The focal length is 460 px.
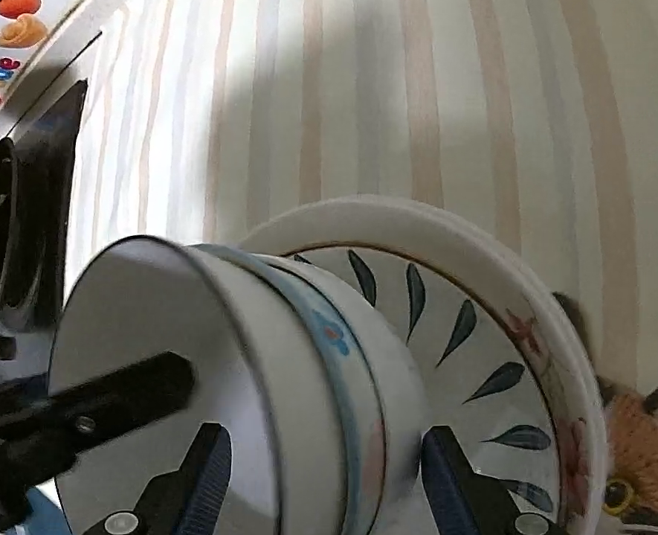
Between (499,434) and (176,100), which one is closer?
(499,434)

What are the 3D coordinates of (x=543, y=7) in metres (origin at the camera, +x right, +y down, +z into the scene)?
(0.098, -0.124, 0.174)

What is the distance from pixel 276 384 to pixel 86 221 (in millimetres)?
387

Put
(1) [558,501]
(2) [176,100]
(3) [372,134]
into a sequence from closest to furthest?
(1) [558,501] < (3) [372,134] < (2) [176,100]

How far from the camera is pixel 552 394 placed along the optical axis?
139mm

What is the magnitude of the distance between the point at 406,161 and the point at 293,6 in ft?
0.463

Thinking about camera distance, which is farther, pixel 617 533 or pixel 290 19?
pixel 290 19

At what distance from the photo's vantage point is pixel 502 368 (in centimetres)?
15.3

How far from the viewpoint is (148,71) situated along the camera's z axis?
357 millimetres

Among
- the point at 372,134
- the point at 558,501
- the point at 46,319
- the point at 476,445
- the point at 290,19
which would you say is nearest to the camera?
the point at 558,501

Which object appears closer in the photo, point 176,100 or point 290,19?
point 290,19

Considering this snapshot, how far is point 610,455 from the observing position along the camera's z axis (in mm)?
145

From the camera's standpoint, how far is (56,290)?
437mm

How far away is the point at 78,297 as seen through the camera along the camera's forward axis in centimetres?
14.3

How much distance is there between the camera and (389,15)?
22.1 cm

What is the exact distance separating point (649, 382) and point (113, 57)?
507mm

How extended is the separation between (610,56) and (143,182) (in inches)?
12.58

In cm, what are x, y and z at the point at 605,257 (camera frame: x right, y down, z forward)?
(10.6, -0.6, 15.7)

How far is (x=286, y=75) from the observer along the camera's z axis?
260mm

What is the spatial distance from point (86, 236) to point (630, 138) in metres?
0.425

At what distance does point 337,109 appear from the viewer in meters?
0.236

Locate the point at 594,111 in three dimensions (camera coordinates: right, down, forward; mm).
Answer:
(108, -67, 161)

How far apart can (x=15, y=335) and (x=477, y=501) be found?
63.0cm
